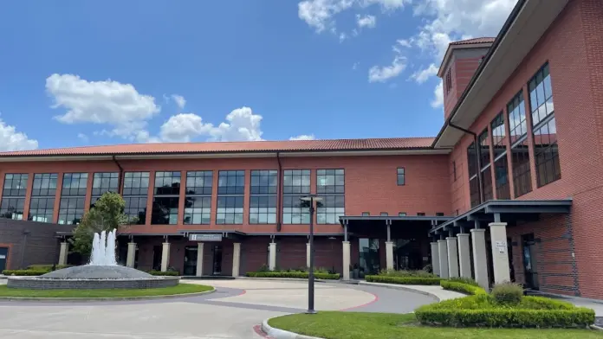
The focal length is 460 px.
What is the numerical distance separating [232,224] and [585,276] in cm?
2960

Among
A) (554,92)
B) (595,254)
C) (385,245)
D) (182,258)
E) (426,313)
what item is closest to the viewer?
(426,313)

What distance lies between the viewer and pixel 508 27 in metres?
18.1

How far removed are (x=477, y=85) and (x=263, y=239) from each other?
927 inches

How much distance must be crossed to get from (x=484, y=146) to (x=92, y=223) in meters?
30.7

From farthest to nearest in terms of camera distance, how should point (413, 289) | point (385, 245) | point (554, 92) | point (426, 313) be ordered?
1. point (385, 245)
2. point (413, 289)
3. point (554, 92)
4. point (426, 313)

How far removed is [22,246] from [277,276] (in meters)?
21.9

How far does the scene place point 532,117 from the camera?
20.9 meters

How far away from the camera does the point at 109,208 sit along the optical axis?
127 ft

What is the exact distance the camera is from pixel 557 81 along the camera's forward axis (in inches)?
717

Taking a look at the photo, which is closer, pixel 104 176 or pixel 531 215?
pixel 531 215

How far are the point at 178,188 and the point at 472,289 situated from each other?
103 ft

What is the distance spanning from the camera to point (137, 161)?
4369cm

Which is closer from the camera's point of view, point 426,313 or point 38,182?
point 426,313

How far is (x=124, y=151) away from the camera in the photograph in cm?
4450

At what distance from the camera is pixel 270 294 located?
2189 cm

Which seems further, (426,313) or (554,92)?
(554,92)

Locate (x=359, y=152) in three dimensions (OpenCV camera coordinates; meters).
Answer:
(4.98, -1.44, 39.59)

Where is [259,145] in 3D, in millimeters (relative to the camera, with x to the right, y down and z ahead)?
(-4293, -2434, 47469)

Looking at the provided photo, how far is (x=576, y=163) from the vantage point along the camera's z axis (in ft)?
55.6

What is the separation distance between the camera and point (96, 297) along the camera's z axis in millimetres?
17609

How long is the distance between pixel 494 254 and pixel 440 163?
21412 mm

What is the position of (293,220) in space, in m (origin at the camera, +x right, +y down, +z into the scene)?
(-0.72, 4.48, 40.38)
